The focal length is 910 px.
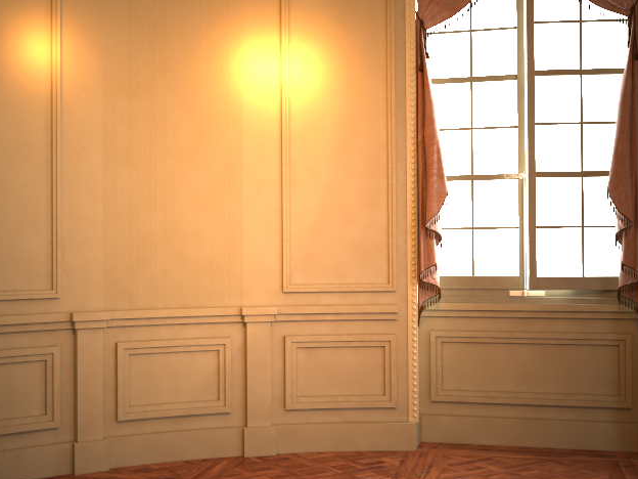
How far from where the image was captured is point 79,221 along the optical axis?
5.03 m

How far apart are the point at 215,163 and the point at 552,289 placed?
2.18 meters

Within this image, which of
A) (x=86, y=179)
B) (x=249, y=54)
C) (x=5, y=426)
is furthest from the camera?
(x=249, y=54)

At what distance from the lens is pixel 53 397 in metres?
4.90

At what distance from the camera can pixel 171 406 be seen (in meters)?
5.26

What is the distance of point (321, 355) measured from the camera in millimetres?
5545

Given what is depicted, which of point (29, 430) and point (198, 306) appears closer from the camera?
point (29, 430)

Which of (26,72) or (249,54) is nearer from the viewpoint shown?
(26,72)

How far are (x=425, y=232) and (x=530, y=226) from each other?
66 centimetres

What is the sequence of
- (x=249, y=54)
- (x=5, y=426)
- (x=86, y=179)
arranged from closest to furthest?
(x=5, y=426)
(x=86, y=179)
(x=249, y=54)

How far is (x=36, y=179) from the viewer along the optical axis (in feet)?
16.0

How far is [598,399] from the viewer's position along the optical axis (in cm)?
559

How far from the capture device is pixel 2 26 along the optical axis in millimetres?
4774

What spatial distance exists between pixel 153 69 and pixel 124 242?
3.36ft

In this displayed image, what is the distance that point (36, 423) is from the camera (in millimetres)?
4845

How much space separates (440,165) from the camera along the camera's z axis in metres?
5.46

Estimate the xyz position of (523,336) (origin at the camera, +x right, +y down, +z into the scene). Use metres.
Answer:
(1.27, 0.60, 5.68)

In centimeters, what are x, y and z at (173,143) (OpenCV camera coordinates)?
(-86, -56, 530)

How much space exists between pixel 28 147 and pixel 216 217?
1.16 metres

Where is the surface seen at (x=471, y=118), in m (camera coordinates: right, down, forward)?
(0.97, -0.77, 5.78)

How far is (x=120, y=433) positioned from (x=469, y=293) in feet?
7.58

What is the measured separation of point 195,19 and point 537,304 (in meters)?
2.70

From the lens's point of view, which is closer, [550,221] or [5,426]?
[5,426]
